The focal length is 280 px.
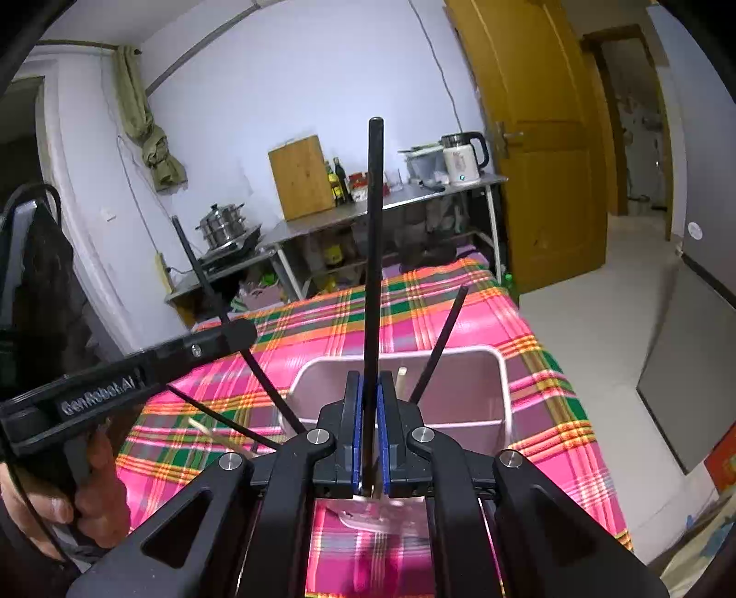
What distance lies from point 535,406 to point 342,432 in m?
0.26

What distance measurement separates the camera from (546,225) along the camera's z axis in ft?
4.22

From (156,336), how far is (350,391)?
1.55 meters

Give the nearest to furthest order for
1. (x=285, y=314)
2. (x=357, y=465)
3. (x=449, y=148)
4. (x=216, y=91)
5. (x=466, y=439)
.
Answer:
1. (x=357, y=465)
2. (x=466, y=439)
3. (x=285, y=314)
4. (x=449, y=148)
5. (x=216, y=91)

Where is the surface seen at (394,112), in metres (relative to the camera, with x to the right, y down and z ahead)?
(0.160, -1.097, 1.299)

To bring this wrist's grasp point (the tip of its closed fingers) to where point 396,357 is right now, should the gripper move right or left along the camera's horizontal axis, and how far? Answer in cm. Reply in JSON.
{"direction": "right", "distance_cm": 2.1}

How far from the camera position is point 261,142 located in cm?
136.0

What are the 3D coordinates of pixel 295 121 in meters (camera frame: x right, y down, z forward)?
(-0.399, -1.060, 1.312)

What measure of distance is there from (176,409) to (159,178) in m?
1.57

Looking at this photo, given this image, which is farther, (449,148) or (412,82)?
(412,82)

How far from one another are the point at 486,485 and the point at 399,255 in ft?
4.98

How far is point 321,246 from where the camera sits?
155.0 centimetres

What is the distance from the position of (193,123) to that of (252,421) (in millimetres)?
1806

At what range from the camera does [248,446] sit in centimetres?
32.7

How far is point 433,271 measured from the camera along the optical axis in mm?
581

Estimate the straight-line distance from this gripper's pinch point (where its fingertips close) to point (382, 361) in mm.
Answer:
76

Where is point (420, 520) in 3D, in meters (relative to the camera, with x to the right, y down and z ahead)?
(0.041, 0.157, 0.165)

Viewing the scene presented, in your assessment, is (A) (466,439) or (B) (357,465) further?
(A) (466,439)

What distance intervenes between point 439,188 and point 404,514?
4.059ft

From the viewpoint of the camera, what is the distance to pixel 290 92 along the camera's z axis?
1.22 m

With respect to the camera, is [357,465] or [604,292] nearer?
[357,465]

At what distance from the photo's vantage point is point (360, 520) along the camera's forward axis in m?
0.20

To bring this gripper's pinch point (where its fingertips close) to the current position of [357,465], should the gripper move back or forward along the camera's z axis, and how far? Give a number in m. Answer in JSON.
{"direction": "back", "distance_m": 0.059}

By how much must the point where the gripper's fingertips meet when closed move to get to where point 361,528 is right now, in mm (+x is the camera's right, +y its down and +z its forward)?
(-5, 169, 78)

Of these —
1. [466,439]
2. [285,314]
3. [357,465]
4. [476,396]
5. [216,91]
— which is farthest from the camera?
[216,91]

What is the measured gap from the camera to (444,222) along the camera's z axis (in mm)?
1485

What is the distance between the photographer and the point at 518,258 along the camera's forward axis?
4.536 feet
